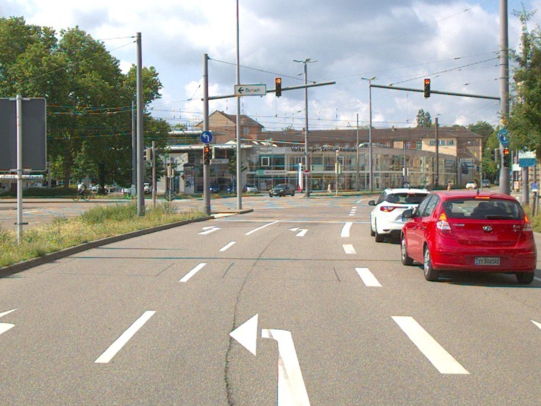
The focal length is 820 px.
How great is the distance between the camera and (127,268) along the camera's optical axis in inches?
570

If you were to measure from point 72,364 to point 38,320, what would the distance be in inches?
90.9

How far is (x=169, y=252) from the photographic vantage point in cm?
1779

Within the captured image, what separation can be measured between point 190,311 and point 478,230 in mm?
5600

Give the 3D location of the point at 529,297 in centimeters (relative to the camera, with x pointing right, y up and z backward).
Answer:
(362, -126, -1179)

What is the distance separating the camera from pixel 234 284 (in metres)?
12.6

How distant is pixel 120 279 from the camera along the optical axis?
42.1 ft

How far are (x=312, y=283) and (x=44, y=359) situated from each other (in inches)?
245

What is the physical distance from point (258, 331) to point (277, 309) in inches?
62.9

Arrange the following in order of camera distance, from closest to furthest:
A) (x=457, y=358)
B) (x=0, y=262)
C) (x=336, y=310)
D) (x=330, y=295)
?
(x=457, y=358), (x=336, y=310), (x=330, y=295), (x=0, y=262)

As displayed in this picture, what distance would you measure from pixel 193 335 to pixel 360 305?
9.93 feet

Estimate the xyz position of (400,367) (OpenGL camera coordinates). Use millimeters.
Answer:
(1113, -1339, -7160)

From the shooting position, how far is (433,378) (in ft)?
22.2

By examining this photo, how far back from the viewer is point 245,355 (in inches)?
294

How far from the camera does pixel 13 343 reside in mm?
7693

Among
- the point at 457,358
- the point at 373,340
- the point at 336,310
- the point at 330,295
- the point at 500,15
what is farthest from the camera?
the point at 500,15

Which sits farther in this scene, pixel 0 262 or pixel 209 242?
pixel 209 242

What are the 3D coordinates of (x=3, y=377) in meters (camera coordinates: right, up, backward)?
(-2.09, -1.30, -6.35)

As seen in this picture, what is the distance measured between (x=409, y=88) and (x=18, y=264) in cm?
2761

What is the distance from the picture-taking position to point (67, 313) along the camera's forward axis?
9.54 m

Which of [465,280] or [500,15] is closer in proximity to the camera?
[465,280]

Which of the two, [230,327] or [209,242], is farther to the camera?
[209,242]

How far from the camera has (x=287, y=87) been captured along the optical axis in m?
38.5
